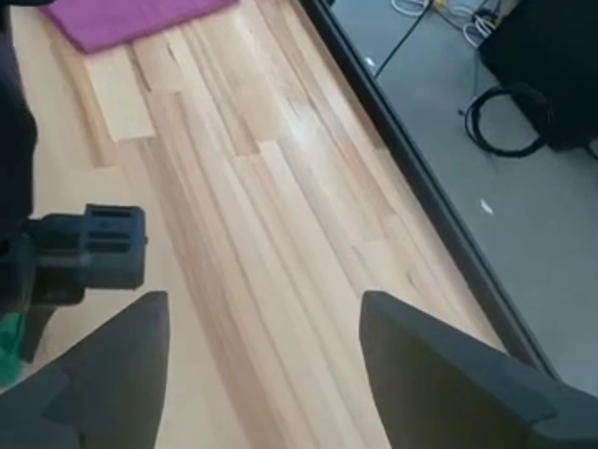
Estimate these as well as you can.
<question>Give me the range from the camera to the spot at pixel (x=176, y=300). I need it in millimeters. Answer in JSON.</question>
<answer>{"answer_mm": 400}</answer>
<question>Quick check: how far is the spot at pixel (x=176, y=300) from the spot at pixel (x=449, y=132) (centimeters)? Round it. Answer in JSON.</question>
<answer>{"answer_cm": 195}</answer>
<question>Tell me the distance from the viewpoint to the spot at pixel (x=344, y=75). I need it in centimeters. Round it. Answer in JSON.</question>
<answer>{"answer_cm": 63}</answer>
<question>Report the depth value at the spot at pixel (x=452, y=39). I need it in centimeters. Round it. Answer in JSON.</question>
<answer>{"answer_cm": 256}</answer>
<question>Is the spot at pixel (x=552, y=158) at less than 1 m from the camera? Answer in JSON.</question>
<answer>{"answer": false}</answer>
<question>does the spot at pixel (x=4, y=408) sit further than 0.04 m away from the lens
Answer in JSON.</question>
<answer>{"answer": true}</answer>
